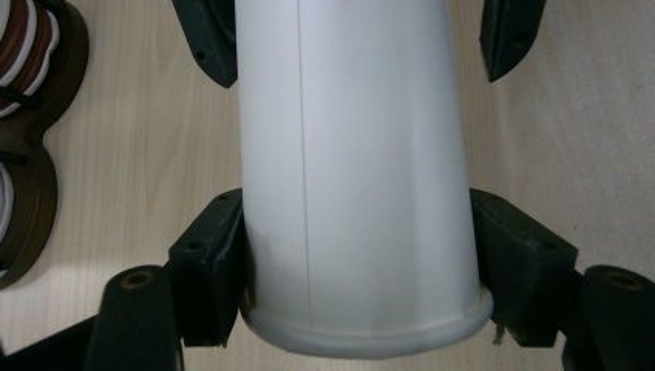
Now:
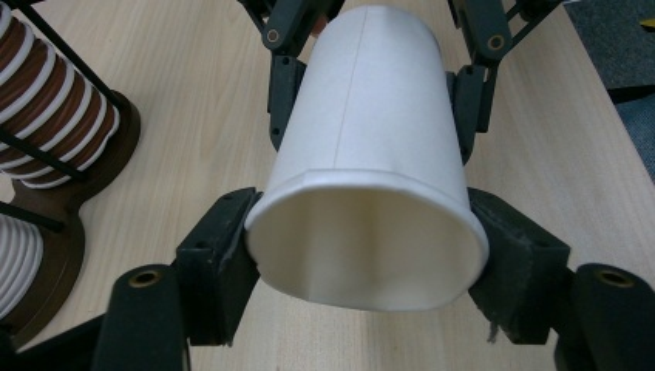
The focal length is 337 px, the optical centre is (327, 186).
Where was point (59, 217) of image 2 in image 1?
[20, 150]
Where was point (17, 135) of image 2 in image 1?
out of view
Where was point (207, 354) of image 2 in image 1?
hidden
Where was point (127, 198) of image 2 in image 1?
[89, 123]
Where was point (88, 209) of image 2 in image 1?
[52, 138]
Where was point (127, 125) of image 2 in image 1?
[69, 35]
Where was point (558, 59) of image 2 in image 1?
out of view
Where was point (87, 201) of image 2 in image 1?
[49, 129]
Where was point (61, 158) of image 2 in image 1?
[0, 82]
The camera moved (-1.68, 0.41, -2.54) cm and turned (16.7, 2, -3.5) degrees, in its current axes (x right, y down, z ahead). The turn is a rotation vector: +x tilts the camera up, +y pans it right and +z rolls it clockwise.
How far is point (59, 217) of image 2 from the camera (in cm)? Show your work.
Same point in image 1: (20, 150)
Lens distortion: small
With the camera's turn undone = (20, 150) rotated by (-16.7, -2, 3.5) degrees = (-3, 229)
Shift in x = -3 - 59 = -62 px
Pixels from centre = -3 - 327 = -330 px
Depth = (focal length * move right - pixels from centre * move ahead) / shift = (337 * (-1.68) - (-330) * (-2.54)) / (-62) = (-566.16 - 838.2) / (-62) = -1404.36 / (-62) = 22.7 cm
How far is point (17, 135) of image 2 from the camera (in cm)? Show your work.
Same point in image 1: out of view, so can't triangulate
Depth by eye: about 19.9 cm
